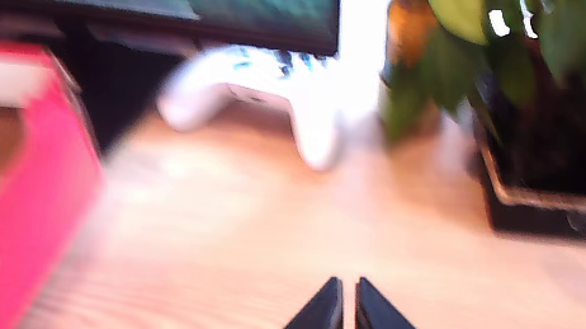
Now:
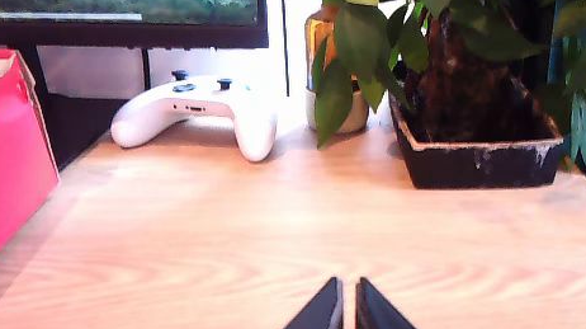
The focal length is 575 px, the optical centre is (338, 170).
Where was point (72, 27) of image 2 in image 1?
[121, 16]
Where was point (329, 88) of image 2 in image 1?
[406, 87]
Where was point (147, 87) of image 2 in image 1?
[205, 39]
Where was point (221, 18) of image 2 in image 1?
[290, 23]
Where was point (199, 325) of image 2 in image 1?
out of view
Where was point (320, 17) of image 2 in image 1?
[406, 6]
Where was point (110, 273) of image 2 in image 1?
[156, 327]
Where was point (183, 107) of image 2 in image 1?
[241, 95]
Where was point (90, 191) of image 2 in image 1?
[140, 195]
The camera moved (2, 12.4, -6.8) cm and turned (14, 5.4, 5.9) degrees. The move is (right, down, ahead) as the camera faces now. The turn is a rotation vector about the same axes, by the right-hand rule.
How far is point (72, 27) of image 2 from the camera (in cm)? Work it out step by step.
Same point in image 1: (121, 16)
Lens distortion: small
Corrected for the turn = (121, 16) rotated by (-14, -5.4, -5.9) degrees = (56, 183)
Disparity in y = 183 - 27 = 156 px
Pixels from centre = 183 - 170 = 13 px
Depth = (focal length * move down - pixels from centre * move ahead) / disparity = (575 * 12.4 - 13 * (-6.8)) / 156 = (7130 - (-88.4)) / 156 = 7218.4 / 156 = 46.3 cm
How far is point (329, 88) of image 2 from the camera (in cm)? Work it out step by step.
Same point in image 1: (406, 87)
Lens distortion: small
Corrected for the turn = (406, 87) rotated by (-14, -5.4, -5.9) degrees = (350, 225)
Disparity in y = 225 - 88 = 137 px
Pixels from centre = 225 - 170 = 55 px
Depth = (focal length * move down - pixels from centre * move ahead) / disparity = (575 * 12.4 - 55 * (-6.8)) / 137 = (7130 - (-374)) / 137 = 7504 / 137 = 54.8 cm
